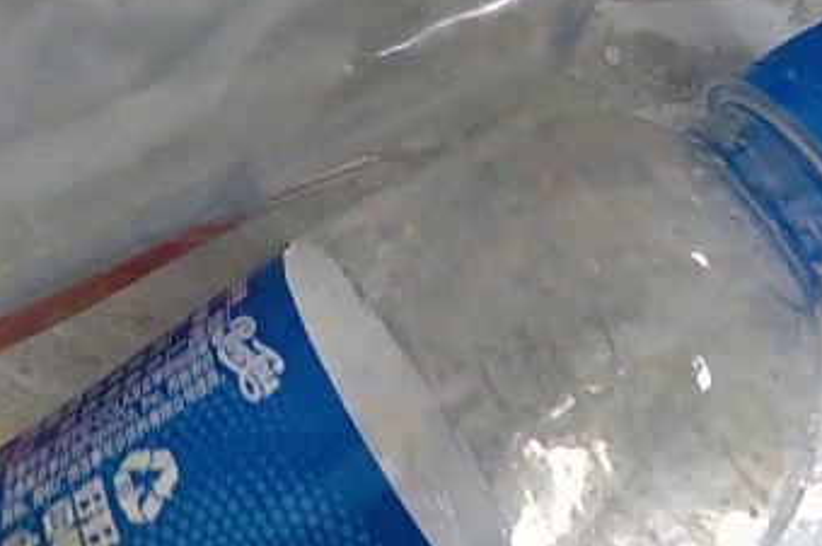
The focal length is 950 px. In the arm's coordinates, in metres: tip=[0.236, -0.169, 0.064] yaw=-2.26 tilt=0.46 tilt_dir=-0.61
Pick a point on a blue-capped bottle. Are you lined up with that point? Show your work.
Blue-capped bottle: at (421, 479)
Where the gripper would land: (407, 500)
Offset right in the image ≈ 0.001 m
Offset up in the image ≈ 0.005 m
Image right, in the arm's axes = (cos(yaw), sin(yaw)) = (cos(-2.26), sin(-2.26)) = (-0.636, -0.772)
Image up, in the arm's axes = (-sin(yaw), cos(yaw)) = (0.772, -0.636)
Move = offset right * image right + offset up * image up = 0.001 * (-0.636, -0.772) + 0.005 * (0.772, -0.636) = (0.003, -0.004) m
Goal = tip + move = (0.236, -0.169) + (0.003, -0.004) = (0.239, -0.173) m
Length of the move = sqrt(0.003^2 + (-0.004)^2) = 0.005 m
Lined up (within 0.02 m)? 0.005 < 0.02, so yes
